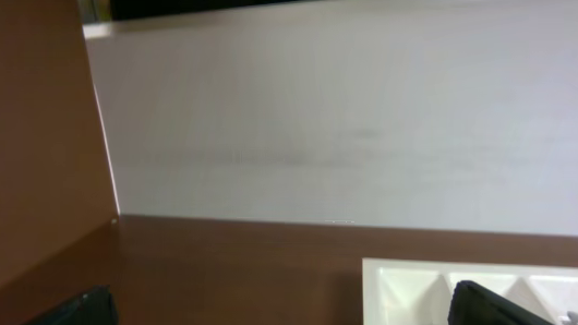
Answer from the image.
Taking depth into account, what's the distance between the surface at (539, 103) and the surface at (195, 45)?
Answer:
55.8 cm.
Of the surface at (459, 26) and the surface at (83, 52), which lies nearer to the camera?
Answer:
The surface at (459, 26).
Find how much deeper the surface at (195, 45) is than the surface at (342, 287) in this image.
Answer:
16.5 cm.
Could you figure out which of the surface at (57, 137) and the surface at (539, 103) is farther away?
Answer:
The surface at (57, 137).
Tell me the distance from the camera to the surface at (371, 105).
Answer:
58.5 cm.
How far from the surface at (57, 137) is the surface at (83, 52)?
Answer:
17.7 cm.
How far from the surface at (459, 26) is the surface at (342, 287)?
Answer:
41.3 cm.
